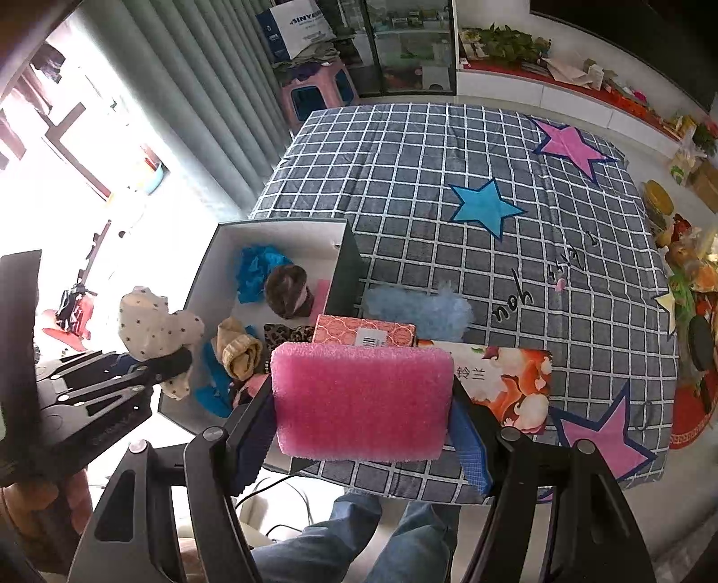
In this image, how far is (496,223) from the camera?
38.2 cm

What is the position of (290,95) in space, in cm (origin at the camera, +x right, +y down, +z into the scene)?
(-37.7, -110.8, 110.3)

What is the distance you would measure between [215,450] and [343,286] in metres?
0.266

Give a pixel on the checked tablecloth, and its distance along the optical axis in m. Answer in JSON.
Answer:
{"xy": [426, 189], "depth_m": 0.428}

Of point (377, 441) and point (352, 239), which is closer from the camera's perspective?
point (377, 441)

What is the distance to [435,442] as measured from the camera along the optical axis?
3.85 inches

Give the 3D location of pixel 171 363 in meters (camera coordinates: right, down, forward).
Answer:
(-0.132, 0.039, 0.155)

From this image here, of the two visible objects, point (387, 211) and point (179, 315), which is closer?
point (179, 315)

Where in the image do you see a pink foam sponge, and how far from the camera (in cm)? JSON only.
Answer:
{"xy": [361, 401], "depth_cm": 9.7}

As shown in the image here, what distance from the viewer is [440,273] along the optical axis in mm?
369

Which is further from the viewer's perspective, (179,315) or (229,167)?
(229,167)

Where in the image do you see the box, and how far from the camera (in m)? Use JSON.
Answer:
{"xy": [278, 231], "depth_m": 0.357}

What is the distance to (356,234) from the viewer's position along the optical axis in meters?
0.418

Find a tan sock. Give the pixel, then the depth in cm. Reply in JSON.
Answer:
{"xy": [239, 350], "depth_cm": 30.9}

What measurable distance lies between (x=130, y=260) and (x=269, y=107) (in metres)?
1.404

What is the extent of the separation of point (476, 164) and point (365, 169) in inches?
8.16

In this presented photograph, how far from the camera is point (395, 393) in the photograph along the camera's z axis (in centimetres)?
9.7

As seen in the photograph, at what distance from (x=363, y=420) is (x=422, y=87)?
1.888 m

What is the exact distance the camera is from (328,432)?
0.098 meters

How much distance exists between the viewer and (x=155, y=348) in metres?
0.143

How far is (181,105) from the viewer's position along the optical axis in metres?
0.598
